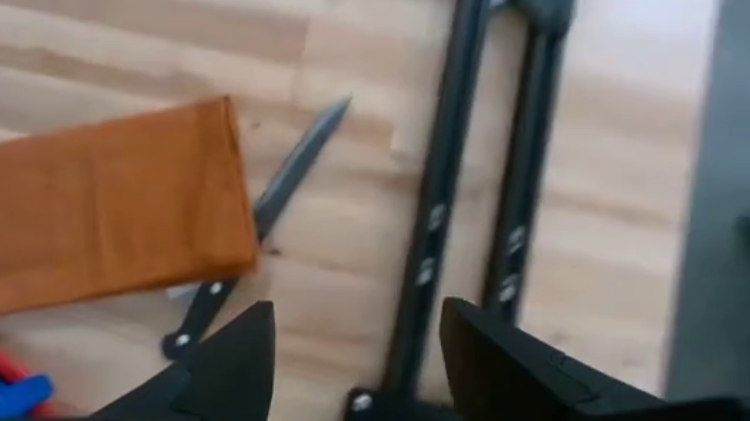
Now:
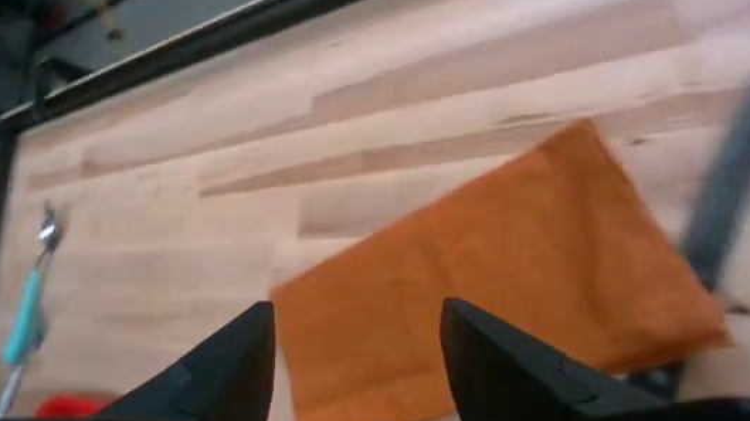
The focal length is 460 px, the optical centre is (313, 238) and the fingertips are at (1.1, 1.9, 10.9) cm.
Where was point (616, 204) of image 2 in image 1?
[222, 169]
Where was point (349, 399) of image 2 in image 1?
out of view
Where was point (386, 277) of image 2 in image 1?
[38, 178]
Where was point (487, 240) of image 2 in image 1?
[132, 168]
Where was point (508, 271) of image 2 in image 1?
[141, 197]
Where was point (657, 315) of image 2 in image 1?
[221, 247]
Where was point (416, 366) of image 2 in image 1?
[49, 259]
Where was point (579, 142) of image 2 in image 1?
[215, 112]
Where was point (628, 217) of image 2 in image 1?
[228, 180]
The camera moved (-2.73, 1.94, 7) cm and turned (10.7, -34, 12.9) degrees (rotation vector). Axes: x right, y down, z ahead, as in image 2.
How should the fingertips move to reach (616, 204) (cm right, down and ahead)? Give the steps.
In image 1: (222, 169)
Lens distortion: small
Without the rotation = (222, 169) rotated by (-10.7, 34, -12.9) degrees = (500, 246)
Shift in x = 500 − 616 = -116 px
Pixels from centre = 500 − 313 = 187 px
Depth = (focal length × move right − pixels from centre × move ahead) ÷ shift = (460 × (-2.73) − 187 × 7) ÷ (-116) = (-1255.8 − 1309) ÷ (-116) = -2564.8 ÷ (-116) = 22.1 cm
Right of the camera ≈ 14.7 cm
Down from the camera ≈ -1.7 cm
From the fingertips = (right, down, depth) − fingertips = (14.7, -1.7, 22.1) − (1.1, 1.9, 10.9) = (13.6, -3.6, 11.2) cm
Between the fingers? no
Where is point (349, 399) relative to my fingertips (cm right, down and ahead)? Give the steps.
In image 1: out of view, so can't triangulate
Depth by eye ≈ 28.5 cm
Right of the camera = (x − centre x) × depth ÷ focal length = (349 − 313) × 28.5 ÷ 460 = 2.2 cm
Down from the camera = (y − centre y) × depth ÷ focal length = (399 − 238) × 28.5 ÷ 460 = 10.0 cm
From the fingertips = (right, down, depth) − fingertips = (2.2, 10.0, 28.5) − (1.1, 1.9, 10.9) = (1.1, 8.1, 17.6) cm
Between the fingers? no
